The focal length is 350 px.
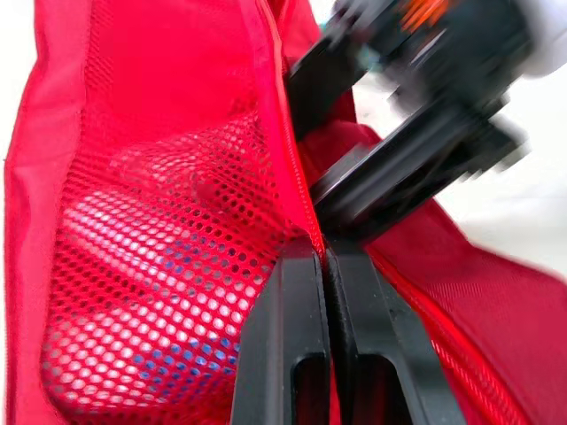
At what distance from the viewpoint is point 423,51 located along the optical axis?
0.10 m

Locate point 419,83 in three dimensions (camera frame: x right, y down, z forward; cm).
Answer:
(3.8, -3.7, 9.8)

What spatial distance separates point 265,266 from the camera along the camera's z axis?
0.10 meters

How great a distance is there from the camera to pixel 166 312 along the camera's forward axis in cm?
9.5

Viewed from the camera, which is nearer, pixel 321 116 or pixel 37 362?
pixel 37 362

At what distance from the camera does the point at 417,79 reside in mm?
98

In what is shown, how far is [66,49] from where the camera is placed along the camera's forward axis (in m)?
0.19

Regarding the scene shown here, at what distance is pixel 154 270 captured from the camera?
103 millimetres

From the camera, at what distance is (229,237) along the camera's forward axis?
106 millimetres

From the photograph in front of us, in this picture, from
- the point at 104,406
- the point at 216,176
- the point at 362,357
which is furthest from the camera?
the point at 216,176

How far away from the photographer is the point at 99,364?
0.301 feet

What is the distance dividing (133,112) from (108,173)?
4.1 centimetres

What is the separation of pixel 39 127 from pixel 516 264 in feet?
0.71

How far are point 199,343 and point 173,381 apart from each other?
0.01 m

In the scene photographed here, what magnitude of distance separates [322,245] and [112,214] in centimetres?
7.6

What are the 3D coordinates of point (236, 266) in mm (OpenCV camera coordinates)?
(-14, 15, 99)

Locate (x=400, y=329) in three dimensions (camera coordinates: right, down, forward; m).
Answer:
(0.021, 0.021, 0.063)

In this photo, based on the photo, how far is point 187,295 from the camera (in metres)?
0.10

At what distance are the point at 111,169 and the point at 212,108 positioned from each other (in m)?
0.05

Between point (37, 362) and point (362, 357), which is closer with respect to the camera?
point (362, 357)

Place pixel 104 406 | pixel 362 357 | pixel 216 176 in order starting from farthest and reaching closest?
pixel 216 176
pixel 104 406
pixel 362 357

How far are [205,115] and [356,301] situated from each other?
0.12 metres

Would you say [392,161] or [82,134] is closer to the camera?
[392,161]
